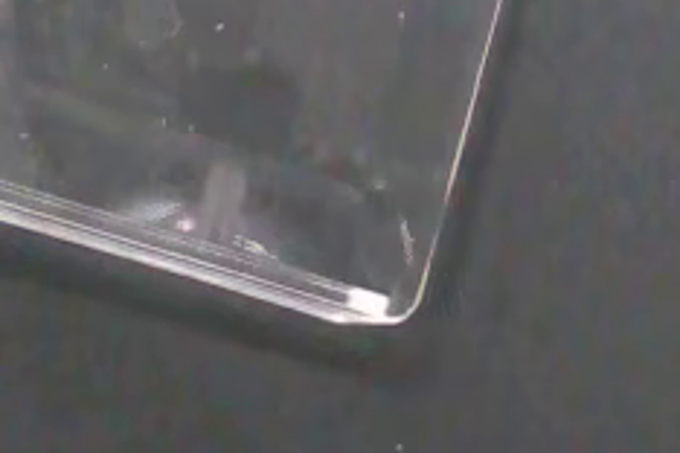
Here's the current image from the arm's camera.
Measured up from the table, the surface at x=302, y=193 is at 0.0cm.
